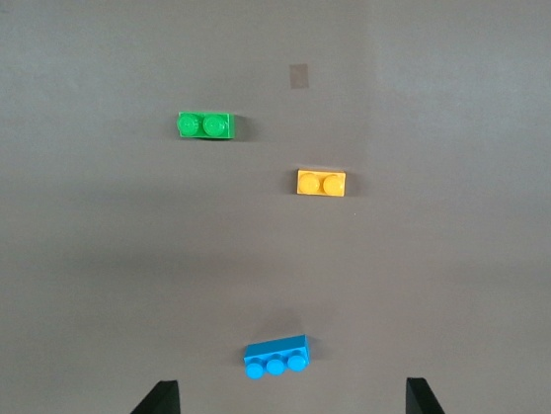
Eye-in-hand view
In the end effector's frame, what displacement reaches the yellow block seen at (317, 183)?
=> right 8 millimeters, then up 108 millimeters, then forward 351 millimeters
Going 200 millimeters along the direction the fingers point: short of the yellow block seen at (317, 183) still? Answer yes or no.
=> yes
